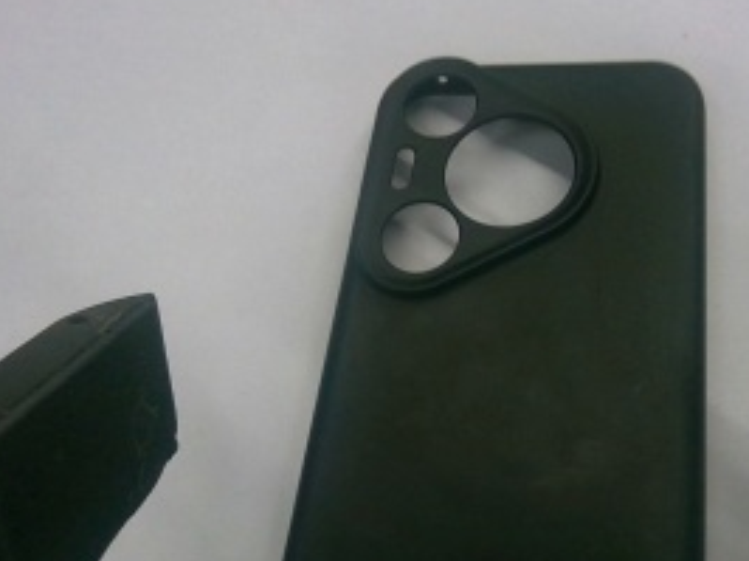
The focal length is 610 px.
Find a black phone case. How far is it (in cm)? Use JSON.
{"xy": [519, 396], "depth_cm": 12.0}
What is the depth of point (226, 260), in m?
0.16
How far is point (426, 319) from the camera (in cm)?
13.0
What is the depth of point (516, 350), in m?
0.12
